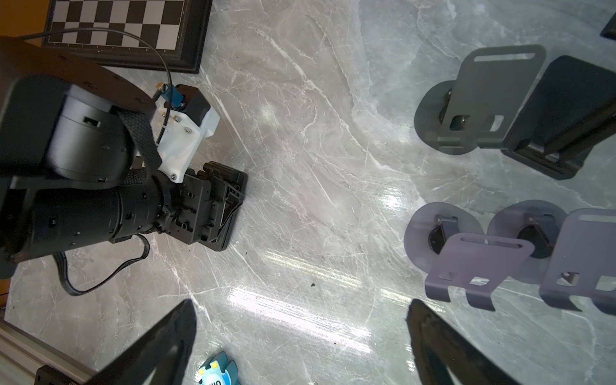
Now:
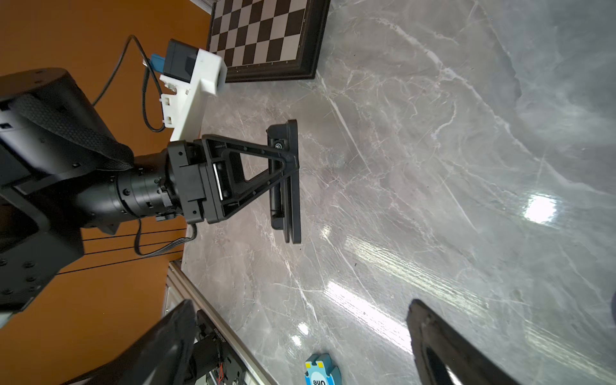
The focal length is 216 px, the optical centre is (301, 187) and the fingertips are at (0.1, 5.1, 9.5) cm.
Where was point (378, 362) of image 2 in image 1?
[270, 339]
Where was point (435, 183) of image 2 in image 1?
[306, 172]
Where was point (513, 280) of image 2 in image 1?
[357, 238]
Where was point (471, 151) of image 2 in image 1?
[327, 145]
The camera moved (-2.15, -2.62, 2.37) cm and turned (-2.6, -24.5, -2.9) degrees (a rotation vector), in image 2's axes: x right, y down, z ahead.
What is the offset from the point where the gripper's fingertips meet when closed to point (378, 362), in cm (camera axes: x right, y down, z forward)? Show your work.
Same point in image 1: (270, 339)
Lens distortion: small
Without the rotation = (270, 339) rotated by (2.6, 24.5, 2.9) degrees = (356, 329)
Shift in y = 329 − 362 = -33 px
Pixels from centre = 329 − 187 = 142 px
Depth = (focal length × move down − pixels from centre × move ahead) / shift = (216 × (-2.62) − 142 × 2.37) / (-33) = (-565.92 − 336.54) / (-33) = -902.46 / (-33) = 27.3 cm
Right of the camera ≈ 9.8 cm
Down from the camera ≈ 20.6 cm
Offset = (right, down, depth) − fingertips = (9.8, 20.6, 27.3) − (0.1, 5.1, 9.5) = (9.7, 15.5, 17.8) cm
Would closing now pinch that exact spot? no
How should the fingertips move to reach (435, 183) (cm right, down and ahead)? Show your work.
Same point in image 1: (306, 172)
Lens distortion: small
Without the rotation = (306, 172) rotated by (2.6, 24.5, 2.9) degrees = (407, 163)
Shift in x = 407 − 435 = -28 px
Pixels from centre = 407 − 301 = 106 px
Depth = (focal length × move right − pixels from centre × move ahead) / shift = (216 × (-2.15) − 106 × 2.37) / (-28) = (-464.4 − 251.22) / (-28) = -715.62 / (-28) = 25.6 cm
Right of the camera = (x − centre x) × depth / focal length = (435 − 301) × 25.6 / 216 = 15.9 cm
Down from the camera = (y − centre y) × depth / focal length = (183 − 187) × 25.6 / 216 = -0.5 cm
Offset = (right, down, depth) − fingertips = (15.9, -0.5, 25.6) − (0.1, 5.1, 9.5) = (15.8, -5.6, 16.1) cm
Would closing now pinch that exact spot? no
